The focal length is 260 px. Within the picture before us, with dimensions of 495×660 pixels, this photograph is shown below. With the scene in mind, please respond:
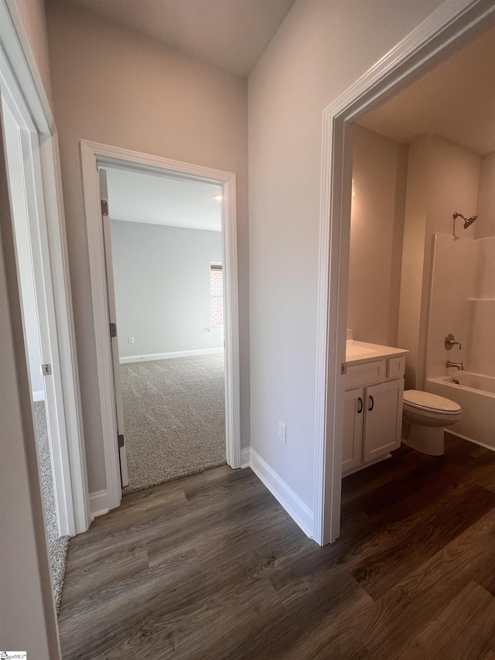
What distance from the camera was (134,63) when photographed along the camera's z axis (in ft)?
4.90

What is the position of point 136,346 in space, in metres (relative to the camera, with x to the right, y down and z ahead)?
(-2.26, 0.33, 5.24)

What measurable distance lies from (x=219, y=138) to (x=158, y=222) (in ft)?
12.1

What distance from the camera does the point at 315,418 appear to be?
54.0 inches

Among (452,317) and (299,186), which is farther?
(452,317)

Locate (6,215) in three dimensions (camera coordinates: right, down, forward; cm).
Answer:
(-55, -26, 59)

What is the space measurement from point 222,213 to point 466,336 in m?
2.97

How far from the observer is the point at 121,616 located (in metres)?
1.09

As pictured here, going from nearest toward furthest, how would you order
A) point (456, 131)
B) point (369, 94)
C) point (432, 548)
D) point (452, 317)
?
1. point (369, 94)
2. point (432, 548)
3. point (456, 131)
4. point (452, 317)

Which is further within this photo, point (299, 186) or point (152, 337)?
point (152, 337)

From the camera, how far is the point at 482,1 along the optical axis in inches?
27.1

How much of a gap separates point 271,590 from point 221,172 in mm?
2349

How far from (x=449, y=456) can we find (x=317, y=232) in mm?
2238

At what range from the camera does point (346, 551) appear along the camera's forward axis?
1.35 metres

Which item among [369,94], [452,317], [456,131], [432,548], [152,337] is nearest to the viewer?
[369,94]

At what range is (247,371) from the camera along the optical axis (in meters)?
2.03

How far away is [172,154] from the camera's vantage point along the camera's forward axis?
1620 millimetres

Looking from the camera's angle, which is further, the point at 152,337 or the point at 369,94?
the point at 152,337

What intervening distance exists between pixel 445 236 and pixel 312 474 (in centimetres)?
264

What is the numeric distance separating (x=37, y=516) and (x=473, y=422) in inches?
124

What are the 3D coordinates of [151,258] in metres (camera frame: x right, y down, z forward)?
(-1.92, -1.44, 5.15)

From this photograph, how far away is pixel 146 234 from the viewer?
16.6 ft

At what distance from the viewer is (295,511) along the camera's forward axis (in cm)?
157
